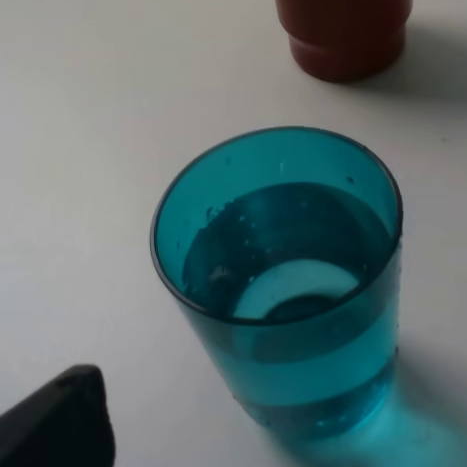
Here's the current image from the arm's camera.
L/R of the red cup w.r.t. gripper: right
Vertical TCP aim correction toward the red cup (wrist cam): up
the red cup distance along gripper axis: 23.9 centimeters
